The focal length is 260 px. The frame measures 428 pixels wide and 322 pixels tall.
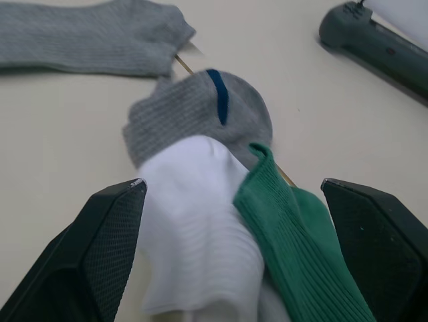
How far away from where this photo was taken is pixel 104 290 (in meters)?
0.065

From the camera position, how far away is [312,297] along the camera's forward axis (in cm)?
10.0

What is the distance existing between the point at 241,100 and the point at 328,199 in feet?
0.313

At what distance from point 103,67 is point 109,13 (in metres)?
0.066

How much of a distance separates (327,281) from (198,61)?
0.626 feet

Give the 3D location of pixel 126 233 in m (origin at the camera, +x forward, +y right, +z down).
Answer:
(0.080, -0.027, 0.023)

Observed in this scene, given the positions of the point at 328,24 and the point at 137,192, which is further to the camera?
the point at 328,24

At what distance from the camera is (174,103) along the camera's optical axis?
0.503 ft

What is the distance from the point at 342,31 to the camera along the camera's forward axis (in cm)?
28.8

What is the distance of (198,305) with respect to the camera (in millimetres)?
93

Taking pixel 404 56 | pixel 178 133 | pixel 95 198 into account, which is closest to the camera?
pixel 95 198

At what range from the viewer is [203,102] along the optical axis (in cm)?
16.3

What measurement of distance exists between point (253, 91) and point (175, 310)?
0.141 m

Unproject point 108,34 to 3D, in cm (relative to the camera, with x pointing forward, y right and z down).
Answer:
(20.4, -8.3, -9.8)

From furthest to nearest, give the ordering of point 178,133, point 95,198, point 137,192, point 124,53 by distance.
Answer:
point 124,53 > point 178,133 > point 137,192 > point 95,198

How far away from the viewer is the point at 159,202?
4.60 inches

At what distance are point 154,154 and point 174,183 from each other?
0.099 feet

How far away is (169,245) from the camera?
0.107 meters

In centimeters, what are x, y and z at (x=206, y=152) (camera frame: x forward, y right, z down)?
(12.9, -0.4, -0.3)

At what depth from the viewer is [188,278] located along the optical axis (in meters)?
0.097

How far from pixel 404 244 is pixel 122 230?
7.3 centimetres

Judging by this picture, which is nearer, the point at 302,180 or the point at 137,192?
the point at 137,192
